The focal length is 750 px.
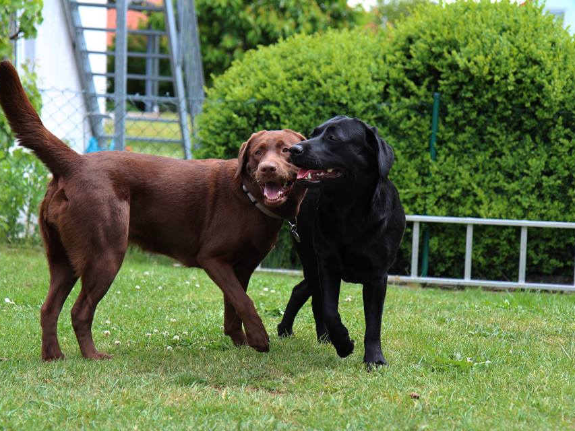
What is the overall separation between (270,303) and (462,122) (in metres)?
3.21

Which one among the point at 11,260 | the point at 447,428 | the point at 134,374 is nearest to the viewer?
the point at 447,428

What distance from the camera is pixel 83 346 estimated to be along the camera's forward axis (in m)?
4.32

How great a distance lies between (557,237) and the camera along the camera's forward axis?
809cm

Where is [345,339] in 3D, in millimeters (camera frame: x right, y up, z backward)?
(326, -700, -4249)

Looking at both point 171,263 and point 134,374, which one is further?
point 171,263

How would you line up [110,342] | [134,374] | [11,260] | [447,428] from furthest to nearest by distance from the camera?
[11,260]
[110,342]
[134,374]
[447,428]

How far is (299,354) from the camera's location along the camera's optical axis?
4512 millimetres

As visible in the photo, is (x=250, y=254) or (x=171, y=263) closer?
(x=250, y=254)

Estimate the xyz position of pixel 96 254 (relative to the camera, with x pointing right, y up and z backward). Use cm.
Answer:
(-107, -22, -422)

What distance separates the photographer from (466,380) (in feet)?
12.8

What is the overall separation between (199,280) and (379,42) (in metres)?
3.53

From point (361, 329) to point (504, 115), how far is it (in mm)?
3654

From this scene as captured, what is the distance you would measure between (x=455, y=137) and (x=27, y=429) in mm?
6117

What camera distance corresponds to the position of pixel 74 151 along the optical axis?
173 inches

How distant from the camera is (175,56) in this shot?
12.7 m

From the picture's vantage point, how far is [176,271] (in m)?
7.96

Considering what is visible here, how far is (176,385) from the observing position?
3.81 meters

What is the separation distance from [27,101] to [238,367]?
1.94 m

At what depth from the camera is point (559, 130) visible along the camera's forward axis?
7899 mm

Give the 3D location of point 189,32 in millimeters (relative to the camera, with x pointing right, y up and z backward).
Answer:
(-1874, 3485, -14360)

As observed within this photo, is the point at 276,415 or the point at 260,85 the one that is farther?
the point at 260,85

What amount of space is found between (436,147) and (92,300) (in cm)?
492
